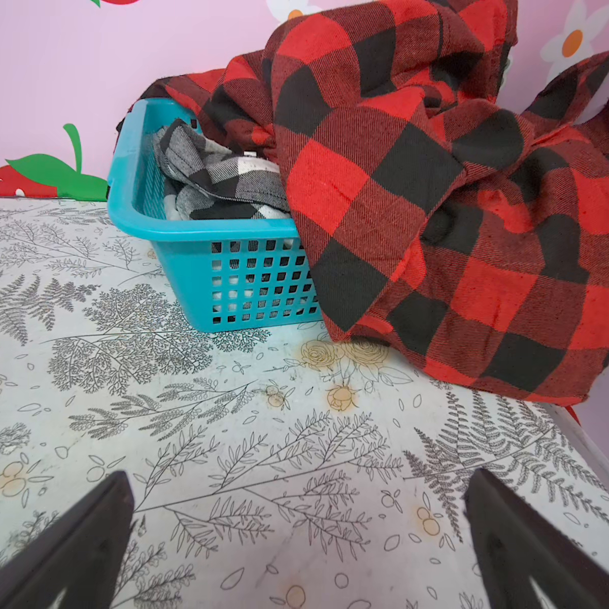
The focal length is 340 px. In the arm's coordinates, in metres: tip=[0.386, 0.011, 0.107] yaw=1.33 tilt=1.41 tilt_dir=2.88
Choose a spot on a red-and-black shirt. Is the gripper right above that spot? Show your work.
Red-and-black shirt: pixel (476, 211)
Where the gripper would land: (269, 605)
Offset right in the picture ~ 0.106 m
Offset up in the picture ~ 0.147 m
Picture right, in the arm's axes = (cos(yaw), sin(yaw)) = (cos(1.33), sin(1.33)) = (0.238, 0.971)
Picture up, in the arm's axes = (-sin(yaw), cos(yaw)) = (-0.971, 0.238)
Move = offset right * picture right + offset up * picture up = 0.106 * (0.238, 0.971) + 0.147 * (-0.971, 0.238) = (-0.118, 0.138) m
Goal = tip + move = (0.386, 0.011) + (-0.118, 0.138) = (0.268, 0.149) m
Length of the move = sqrt((-0.118)**2 + 0.138**2) = 0.182 m
Lined up (within 0.02 m)? 0.182 >= 0.02, so no
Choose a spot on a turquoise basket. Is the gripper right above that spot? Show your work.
Turquoise basket: pixel (187, 264)
Where the gripper would land: (269, 605)
Offset right in the picture ~ -0.062 m
Offset up in the picture ~ 0.125 m
Picture right, in the arm's axes = (cos(yaw), sin(yaw)) = (cos(1.33), sin(1.33)) = (0.238, 0.971)
Picture up, in the arm's axes = (-sin(yaw), cos(yaw)) = (-0.971, 0.238)
Move = offset right * picture right + offset up * picture up = -0.062 * (0.238, 0.971) + 0.125 * (-0.971, 0.238) = (-0.136, -0.030) m
Goal = tip + move = (0.386, 0.011) + (-0.136, -0.030) = (0.250, -0.019) m
Length of the move = sqrt((-0.136)**2 + (-0.030)**2) = 0.139 m
Lined up (within 0.02 m)? 0.139 >= 0.02, so no
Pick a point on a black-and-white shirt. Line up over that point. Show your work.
Black-and-white shirt: pixel (219, 179)
Where the gripper would land: (269, 605)
Offset right in the picture ~ -0.054 m
Offset up in the picture ~ 0.193 m
Picture right, in the arm's axes = (cos(yaw), sin(yaw)) = (cos(1.33), sin(1.33)) = (0.238, 0.971)
Picture up, in the arm's axes = (-sin(yaw), cos(yaw)) = (-0.971, 0.238)
Move = offset right * picture right + offset up * picture up = -0.054 * (0.238, 0.971) + 0.193 * (-0.971, 0.238) = (-0.200, -0.007) m
Goal = tip + move = (0.386, 0.011) + (-0.200, -0.007) = (0.186, 0.004) m
Length of the move = sqrt((-0.200)**2 + (-0.007)**2) = 0.200 m
Lined up before moving (within 0.02 m)? 0.200 >= 0.02, so no
